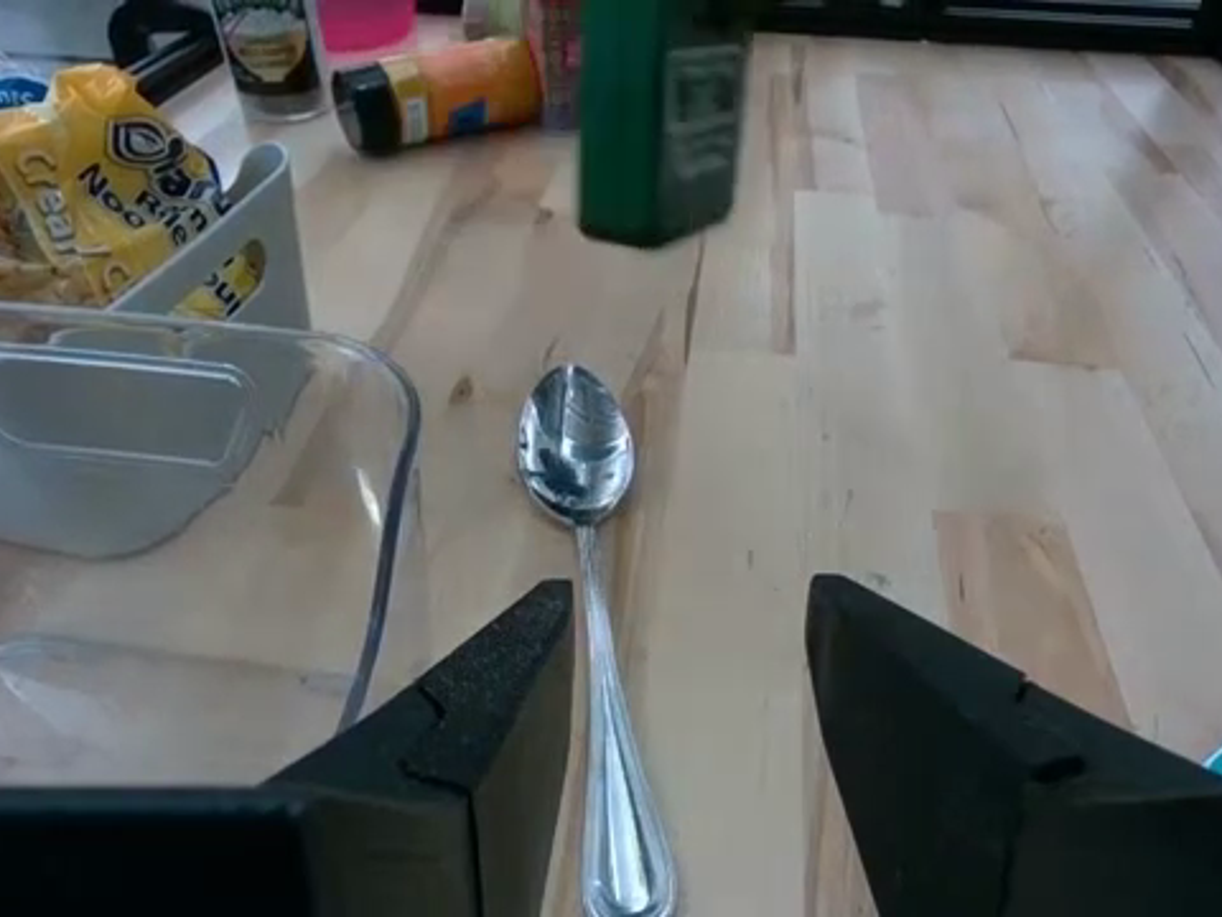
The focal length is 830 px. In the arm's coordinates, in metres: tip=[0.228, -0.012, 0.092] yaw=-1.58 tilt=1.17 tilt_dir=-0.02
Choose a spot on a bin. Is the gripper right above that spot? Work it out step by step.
Bin: pixel (131, 485)
Spot straight below the gripper: (658, 906)
Gap right in the image ≈ -0.152 m
Gap up in the image ≈ 0.105 m
Image right, in the arm's axes = (cos(yaw), sin(yaw)) = (cos(-1.58), sin(-1.58)) = (-0.009, -1.000)
Image up, in the arm's axes = (-sin(yaw), cos(yaw)) = (1.000, -0.009)
Move = gap right × image right + gap up × image up = -0.152 × (-0.009, -1.000) + 0.105 × (1.000, -0.009) = (0.106, 0.151) m
Target = tip + move = (0.228, -0.012) + (0.106, 0.151) = (0.334, 0.139) m
Distance to move = √(0.106² + 0.151²) = 0.184 m
Lined up (within 0.02 m)? 0.184 ≥ 0.02, so no
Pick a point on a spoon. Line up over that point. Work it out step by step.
Spoon: pixel (581, 485)
Spot straight below the gripper: (658, 906)
Gap right in the image ≈ -0.021 m
Gap up in the image ≈ 0.122 m
Image right, in the arm's axes = (cos(yaw), sin(yaw)) = (cos(-1.58), sin(-1.58)) = (-0.009, -1.000)
Image up, in the arm's axes = (-sin(yaw), cos(yaw)) = (1.000, -0.009)
Move = gap right × image right + gap up × image up = -0.021 × (-0.009, -1.000) + 0.122 × (1.000, -0.009) = (0.122, 0.020) m
Target = tip + move = (0.228, -0.012) + (0.122, 0.020) = (0.350, 0.008) m
Distance to move = √(0.122² + 0.020²) = 0.124 m
Already lined up (within 0.02 m)? 0.124 ≥ 0.02, so no
